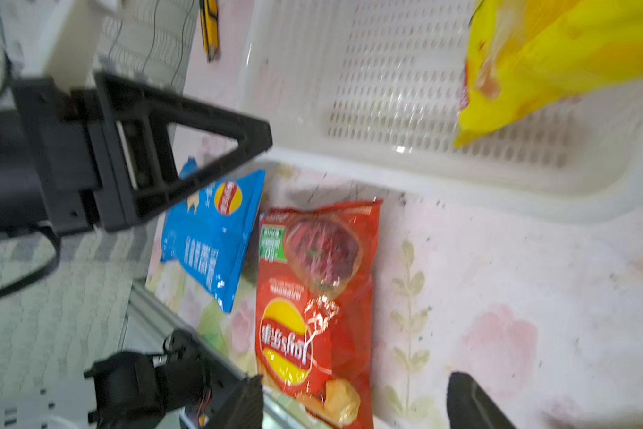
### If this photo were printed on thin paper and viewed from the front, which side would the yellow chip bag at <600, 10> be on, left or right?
right

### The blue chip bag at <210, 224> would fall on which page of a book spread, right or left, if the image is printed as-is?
left

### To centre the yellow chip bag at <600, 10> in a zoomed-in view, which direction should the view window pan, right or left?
right

